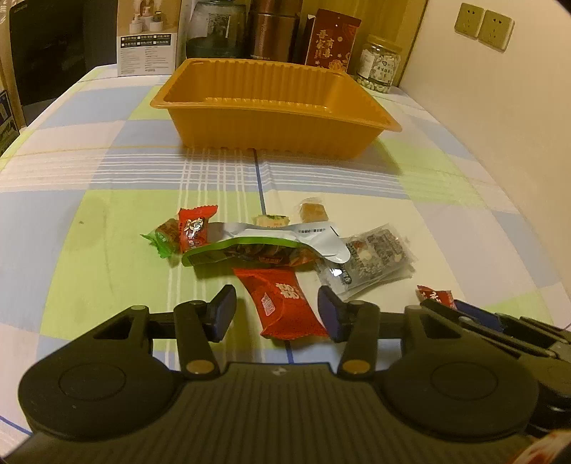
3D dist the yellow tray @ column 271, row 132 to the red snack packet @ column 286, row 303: 19.2 centimeters
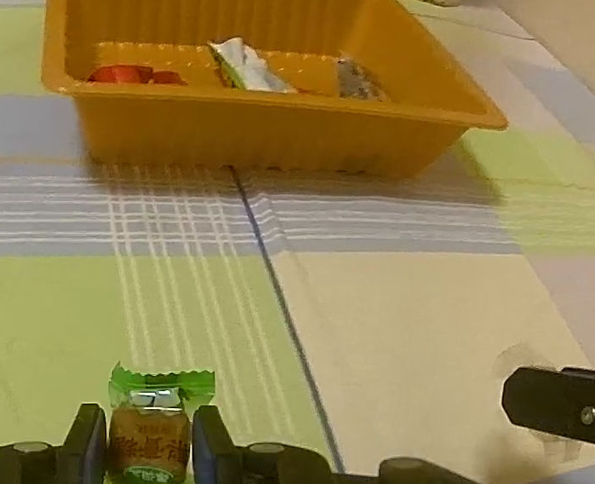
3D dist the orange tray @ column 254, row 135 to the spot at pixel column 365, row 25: 21.3 centimeters
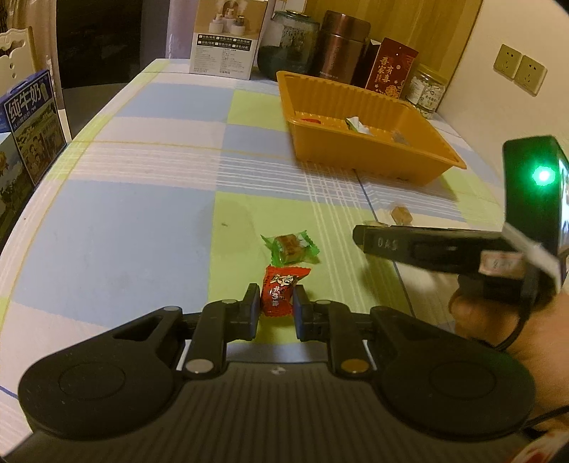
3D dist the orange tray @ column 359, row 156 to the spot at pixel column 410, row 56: 43.8 centimeters
